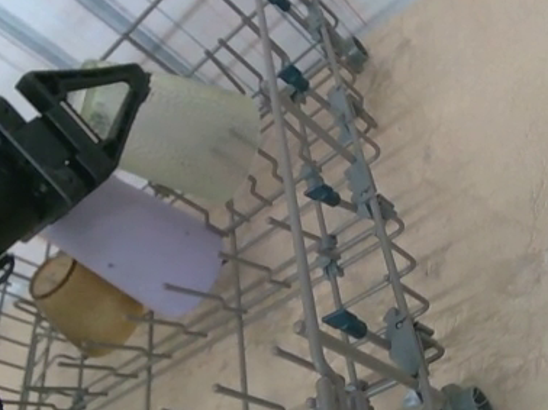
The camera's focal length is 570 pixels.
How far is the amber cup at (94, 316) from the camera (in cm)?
48.3
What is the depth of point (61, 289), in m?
0.46
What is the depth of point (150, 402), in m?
0.52
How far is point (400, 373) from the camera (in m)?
0.25
